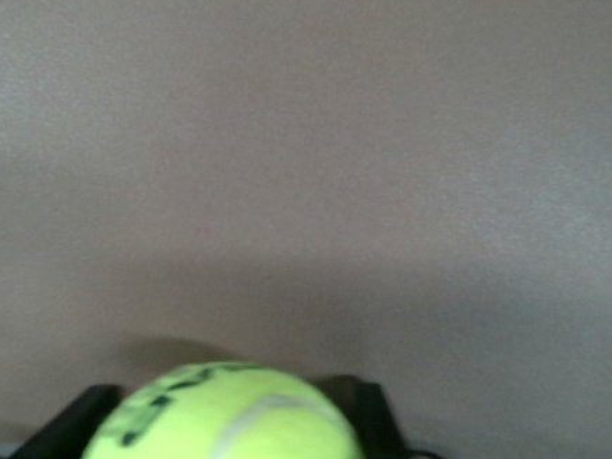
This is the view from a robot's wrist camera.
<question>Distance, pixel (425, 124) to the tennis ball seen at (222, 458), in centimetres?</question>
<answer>approximately 10.4cm</answer>
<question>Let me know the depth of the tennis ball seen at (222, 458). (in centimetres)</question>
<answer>approximately 10.2cm</answer>
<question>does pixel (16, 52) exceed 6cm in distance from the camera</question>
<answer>yes</answer>
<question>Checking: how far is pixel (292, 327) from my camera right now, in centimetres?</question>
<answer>approximately 15.3cm</answer>
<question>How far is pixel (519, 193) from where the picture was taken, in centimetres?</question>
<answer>approximately 16.2cm</answer>
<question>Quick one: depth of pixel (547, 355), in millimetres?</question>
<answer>approximately 166mm</answer>
